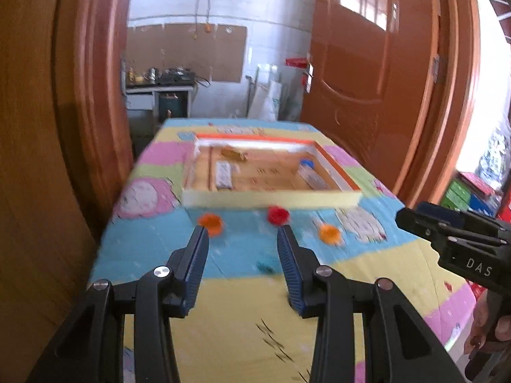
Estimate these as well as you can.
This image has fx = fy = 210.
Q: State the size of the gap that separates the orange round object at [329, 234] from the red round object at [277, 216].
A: 4.6 centimetres.
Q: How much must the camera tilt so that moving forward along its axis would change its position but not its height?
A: 34 degrees.
